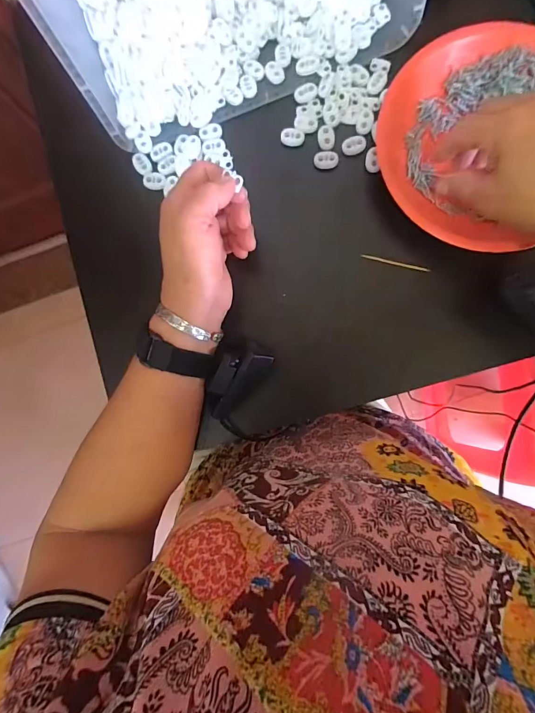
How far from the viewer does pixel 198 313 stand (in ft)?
0.884

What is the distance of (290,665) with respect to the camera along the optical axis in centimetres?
18.0

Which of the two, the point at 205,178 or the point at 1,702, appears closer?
the point at 1,702

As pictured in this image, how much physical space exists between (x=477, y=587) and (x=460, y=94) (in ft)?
1.286

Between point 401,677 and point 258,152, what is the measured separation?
397 mm

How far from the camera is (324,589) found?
202 millimetres

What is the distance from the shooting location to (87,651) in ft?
0.662

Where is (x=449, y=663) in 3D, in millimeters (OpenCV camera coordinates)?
(84, 142, 167)

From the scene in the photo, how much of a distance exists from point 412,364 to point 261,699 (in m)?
0.309

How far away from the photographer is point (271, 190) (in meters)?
0.347

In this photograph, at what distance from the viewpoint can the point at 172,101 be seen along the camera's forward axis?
0.337 m

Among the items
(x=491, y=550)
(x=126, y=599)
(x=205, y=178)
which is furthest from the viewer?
(x=205, y=178)

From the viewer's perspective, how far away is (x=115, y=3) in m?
0.312

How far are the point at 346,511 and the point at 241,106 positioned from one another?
0.366 metres

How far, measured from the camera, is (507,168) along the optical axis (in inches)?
9.57

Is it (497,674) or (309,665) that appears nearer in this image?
(497,674)

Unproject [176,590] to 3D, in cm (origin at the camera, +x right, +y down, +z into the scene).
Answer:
(-5.4, 13.7, 21.2)

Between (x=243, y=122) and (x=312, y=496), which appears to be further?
(x=243, y=122)

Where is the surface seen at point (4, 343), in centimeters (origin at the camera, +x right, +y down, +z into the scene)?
(-107.4, -5.4, 147.4)

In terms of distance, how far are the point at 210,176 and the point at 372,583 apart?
29.3 cm

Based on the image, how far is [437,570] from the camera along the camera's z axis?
196 millimetres

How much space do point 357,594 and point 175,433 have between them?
178 mm

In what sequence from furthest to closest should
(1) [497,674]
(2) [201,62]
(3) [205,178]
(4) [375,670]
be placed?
1. (2) [201,62]
2. (3) [205,178]
3. (4) [375,670]
4. (1) [497,674]
